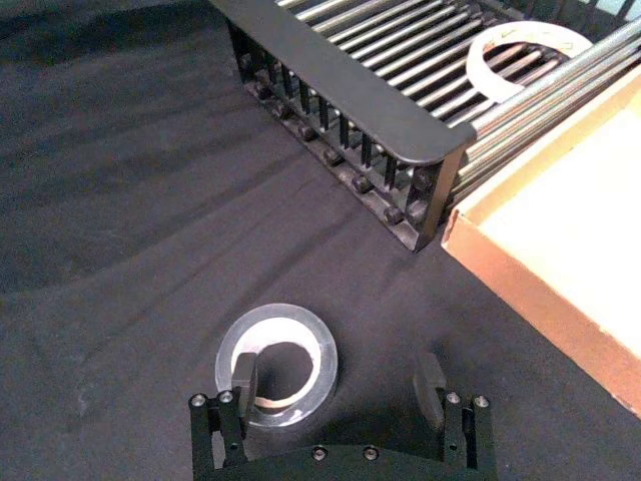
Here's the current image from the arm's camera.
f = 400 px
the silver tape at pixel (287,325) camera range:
20.1cm
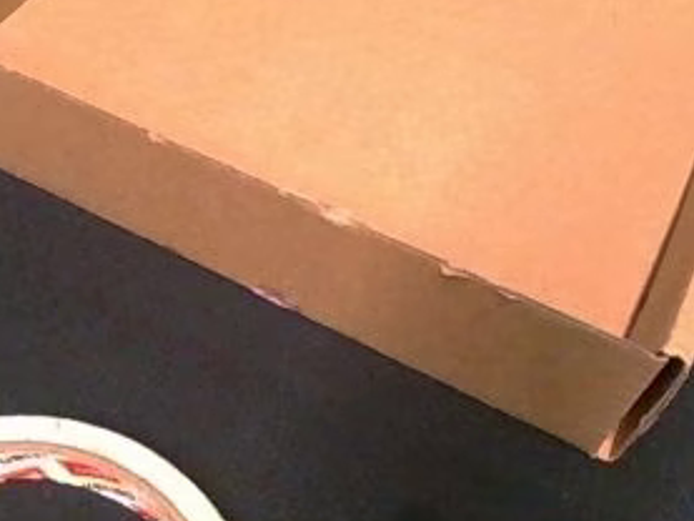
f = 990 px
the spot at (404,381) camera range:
21.8cm
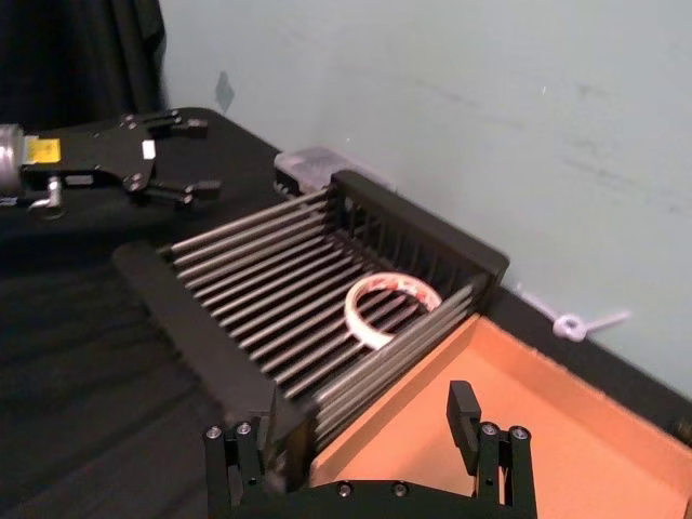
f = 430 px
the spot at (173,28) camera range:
87.4cm
